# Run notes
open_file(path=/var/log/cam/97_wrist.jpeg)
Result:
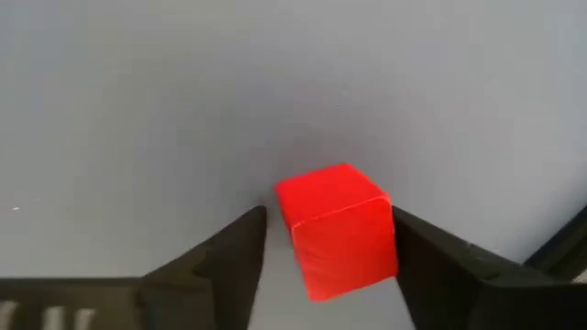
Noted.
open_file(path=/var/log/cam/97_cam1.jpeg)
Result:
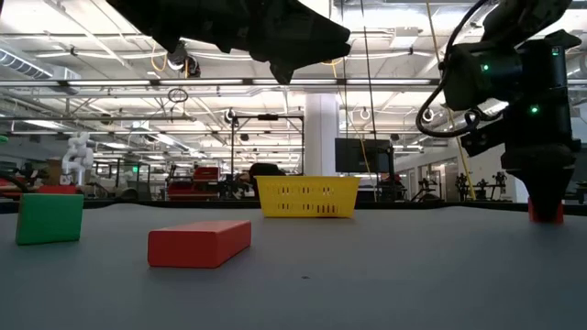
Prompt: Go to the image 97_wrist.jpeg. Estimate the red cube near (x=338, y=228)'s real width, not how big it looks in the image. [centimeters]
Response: 2.8 cm.

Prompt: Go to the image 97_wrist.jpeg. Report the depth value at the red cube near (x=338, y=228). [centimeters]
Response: 7.8 cm.

